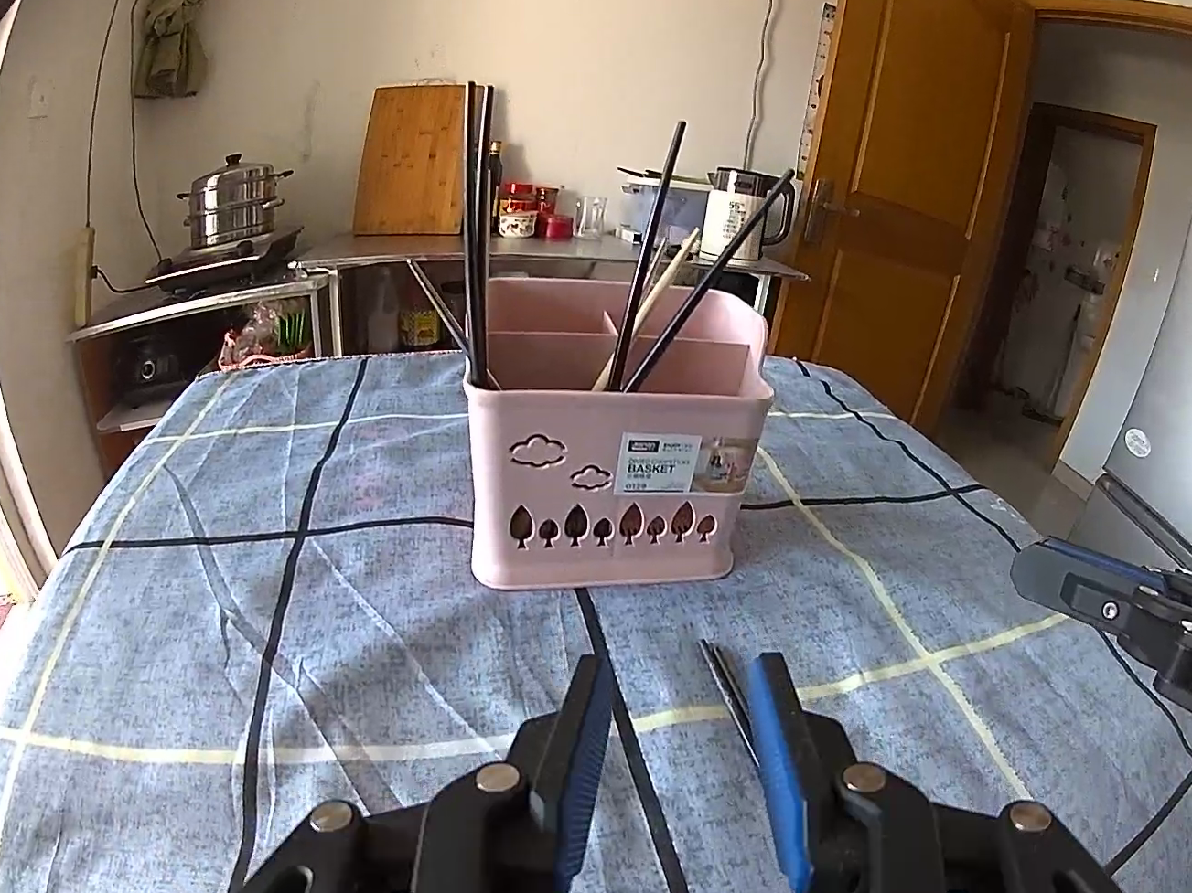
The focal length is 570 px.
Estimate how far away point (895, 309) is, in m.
1.558
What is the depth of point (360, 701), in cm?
20.4
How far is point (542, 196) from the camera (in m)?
1.324
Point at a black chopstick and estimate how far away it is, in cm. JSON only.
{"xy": [647, 365], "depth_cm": 23.7}
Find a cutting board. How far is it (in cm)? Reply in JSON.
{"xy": [408, 191], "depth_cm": 116.1}
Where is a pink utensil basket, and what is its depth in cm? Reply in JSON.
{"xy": [596, 488], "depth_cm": 26.7}
